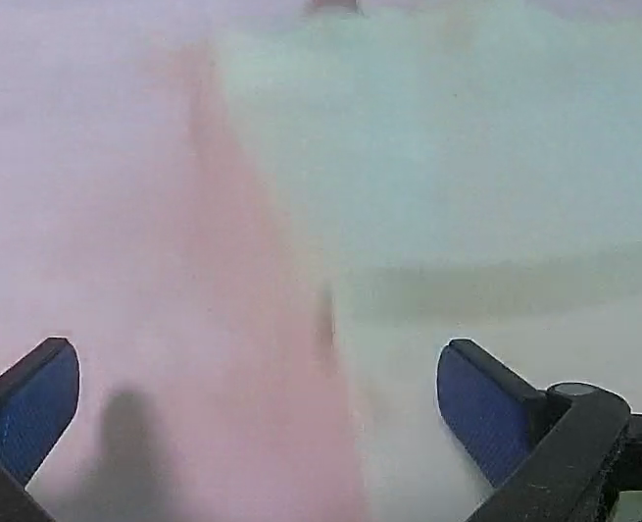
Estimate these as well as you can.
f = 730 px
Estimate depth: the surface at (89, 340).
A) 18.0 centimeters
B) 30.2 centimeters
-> A
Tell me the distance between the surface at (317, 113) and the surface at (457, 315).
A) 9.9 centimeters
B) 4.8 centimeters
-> A
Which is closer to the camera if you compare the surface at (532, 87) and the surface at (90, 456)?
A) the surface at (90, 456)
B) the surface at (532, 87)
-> A
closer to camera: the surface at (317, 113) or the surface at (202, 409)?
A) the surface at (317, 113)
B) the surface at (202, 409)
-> B
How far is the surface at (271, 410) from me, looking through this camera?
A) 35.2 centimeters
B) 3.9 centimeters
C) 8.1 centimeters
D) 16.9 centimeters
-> D
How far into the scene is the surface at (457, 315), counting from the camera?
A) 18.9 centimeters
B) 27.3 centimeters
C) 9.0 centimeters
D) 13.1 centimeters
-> A
